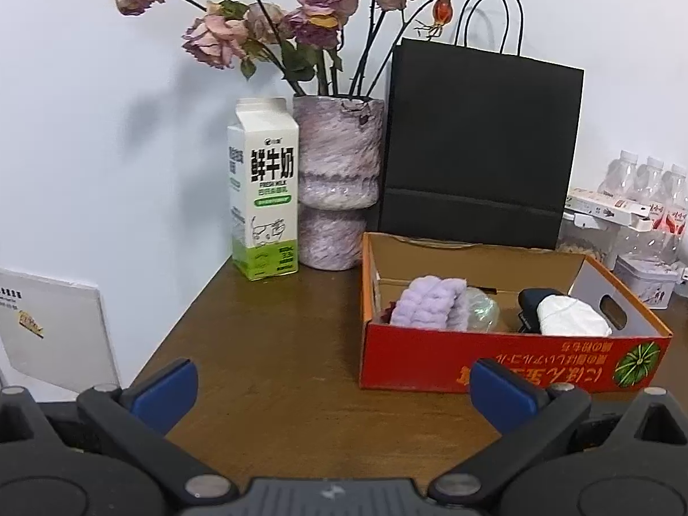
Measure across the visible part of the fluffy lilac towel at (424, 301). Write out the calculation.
Real size ≈ 6.8 cm
Opposite edges: (399, 299), (467, 305)
Size in pixels = √((467 − 399)² + (305 − 299)²) = 68 px
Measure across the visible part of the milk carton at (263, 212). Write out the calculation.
Real size ≈ 23.6 cm
Opposite edges: (263, 98), (263, 277)
Size in pixels = 277 − 98 = 179 px
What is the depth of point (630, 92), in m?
0.553
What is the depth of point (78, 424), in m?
0.080
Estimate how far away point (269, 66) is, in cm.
62.1
